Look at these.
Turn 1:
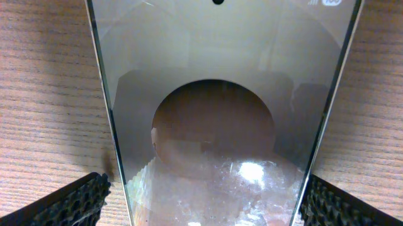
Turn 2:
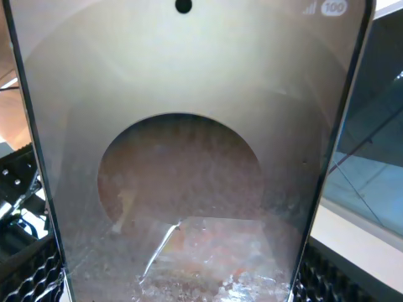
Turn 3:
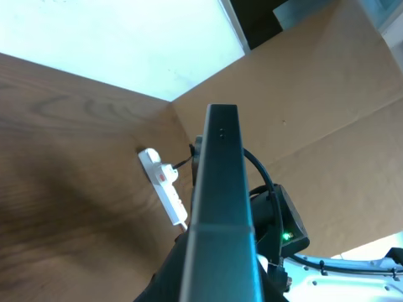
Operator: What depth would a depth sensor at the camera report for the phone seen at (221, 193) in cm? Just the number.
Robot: 7.6
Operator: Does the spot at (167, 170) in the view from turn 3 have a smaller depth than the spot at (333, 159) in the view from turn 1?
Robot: nope
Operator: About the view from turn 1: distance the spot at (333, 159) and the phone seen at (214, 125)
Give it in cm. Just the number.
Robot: 5.4
